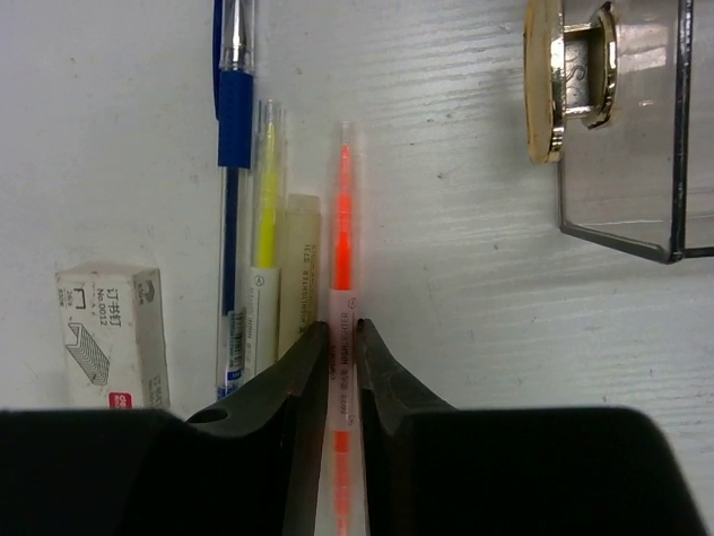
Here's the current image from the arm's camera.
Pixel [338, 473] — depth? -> approx. 15.8 centimeters
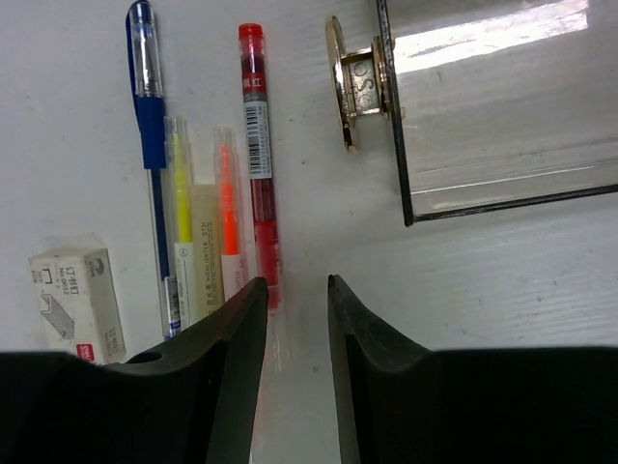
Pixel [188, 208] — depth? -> approx. 16.6 centimeters
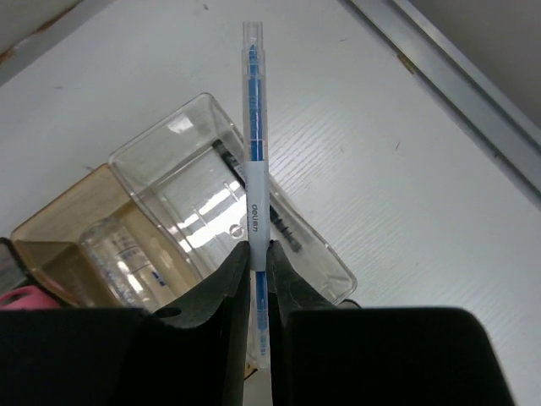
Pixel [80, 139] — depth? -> approx. 29.1 centimeters
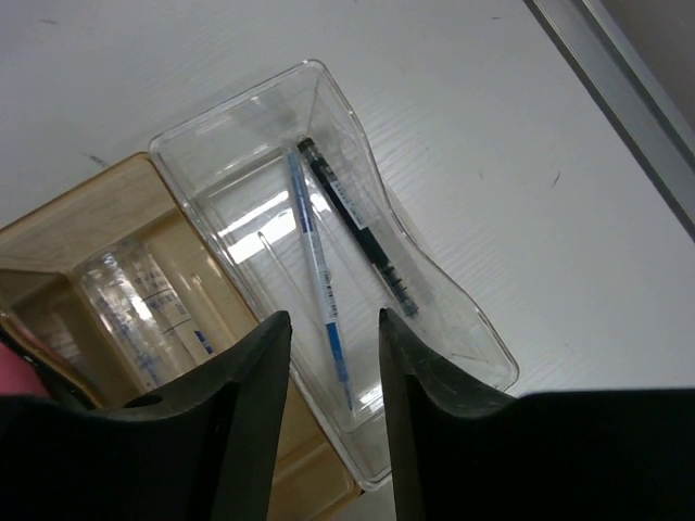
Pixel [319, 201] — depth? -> approx. 24.0 centimeters
